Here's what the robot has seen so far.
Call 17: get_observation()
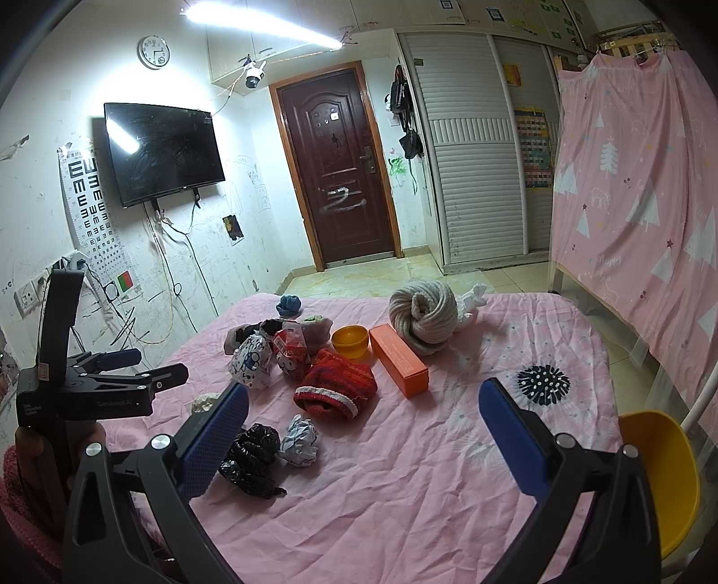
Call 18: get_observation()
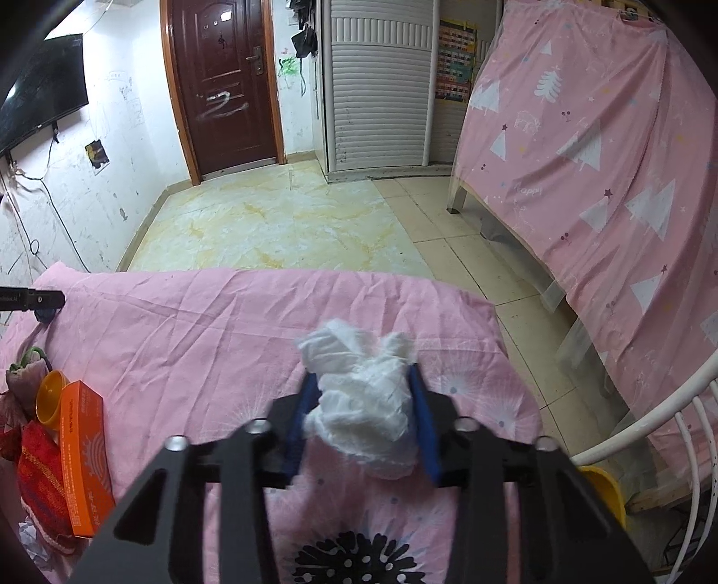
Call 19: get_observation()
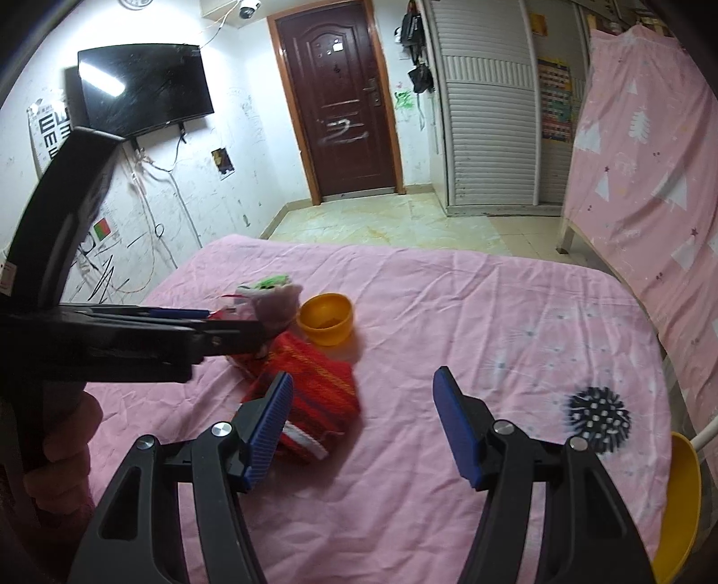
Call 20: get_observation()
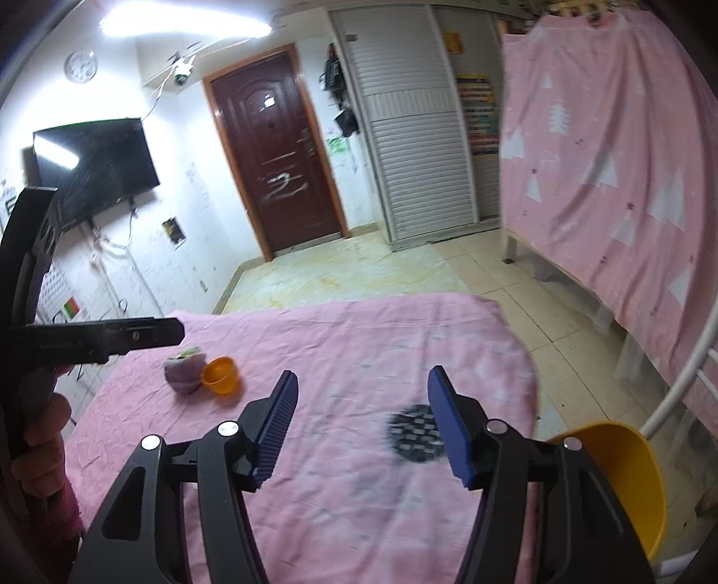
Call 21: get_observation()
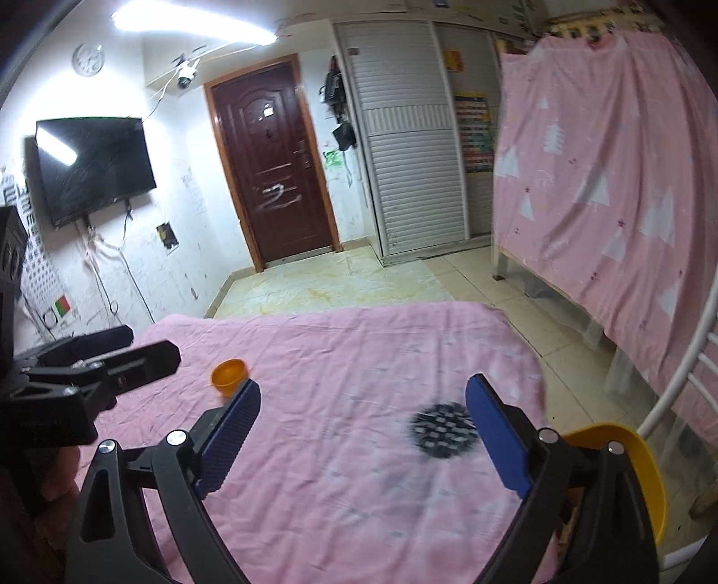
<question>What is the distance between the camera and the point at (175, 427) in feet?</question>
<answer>0.7 feet.</answer>
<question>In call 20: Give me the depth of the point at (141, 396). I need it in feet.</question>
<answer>0.9 feet.</answer>
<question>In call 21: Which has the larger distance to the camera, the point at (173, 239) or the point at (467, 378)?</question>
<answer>The point at (173, 239).</answer>
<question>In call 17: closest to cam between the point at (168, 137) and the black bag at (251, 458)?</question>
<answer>The black bag at (251, 458).</answer>
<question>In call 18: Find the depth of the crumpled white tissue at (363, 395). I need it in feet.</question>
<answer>0.3 feet.</answer>
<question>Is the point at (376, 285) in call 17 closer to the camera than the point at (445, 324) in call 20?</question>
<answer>Nope.</answer>
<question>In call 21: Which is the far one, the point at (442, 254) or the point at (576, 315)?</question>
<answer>The point at (442, 254).</answer>
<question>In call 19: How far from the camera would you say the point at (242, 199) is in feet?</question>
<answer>5.9 feet.</answer>
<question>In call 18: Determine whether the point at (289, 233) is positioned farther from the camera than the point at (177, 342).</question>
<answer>Yep.</answer>
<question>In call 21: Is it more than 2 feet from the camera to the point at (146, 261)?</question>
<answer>Yep.</answer>
